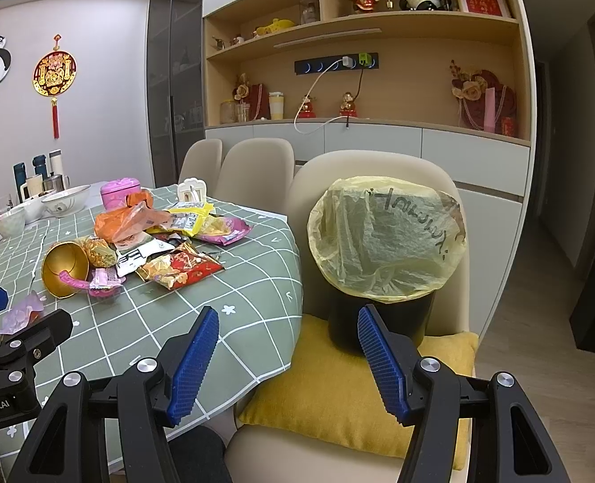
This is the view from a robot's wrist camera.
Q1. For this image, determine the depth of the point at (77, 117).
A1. Around 56.2 in.

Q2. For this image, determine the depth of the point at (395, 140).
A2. Around 37.1 in.

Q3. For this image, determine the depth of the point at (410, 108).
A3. Around 43.4 in.

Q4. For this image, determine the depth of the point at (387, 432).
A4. Around 13.4 in.

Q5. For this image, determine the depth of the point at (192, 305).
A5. Around 10.0 in.

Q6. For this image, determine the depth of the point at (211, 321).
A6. Around 4.4 in.

